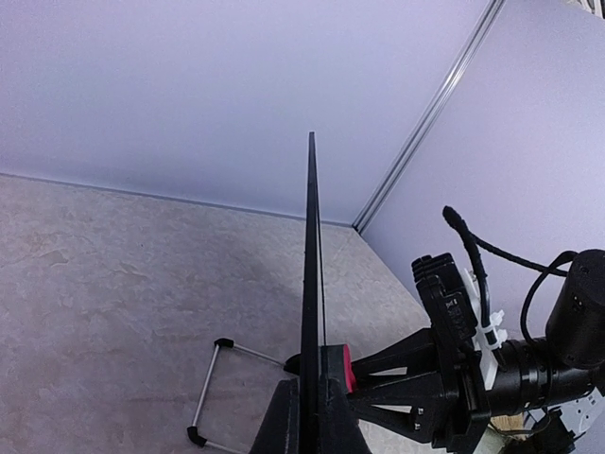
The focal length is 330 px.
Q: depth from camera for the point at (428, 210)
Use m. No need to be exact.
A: 0.89 metres
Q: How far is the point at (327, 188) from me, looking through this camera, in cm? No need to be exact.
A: 90 centimetres
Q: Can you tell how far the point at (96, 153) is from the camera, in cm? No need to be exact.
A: 53 centimetres
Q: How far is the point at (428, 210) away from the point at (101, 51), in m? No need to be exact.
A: 0.86 metres
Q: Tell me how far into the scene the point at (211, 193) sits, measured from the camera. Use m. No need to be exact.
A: 0.72 metres
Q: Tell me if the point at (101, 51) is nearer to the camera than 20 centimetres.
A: nope
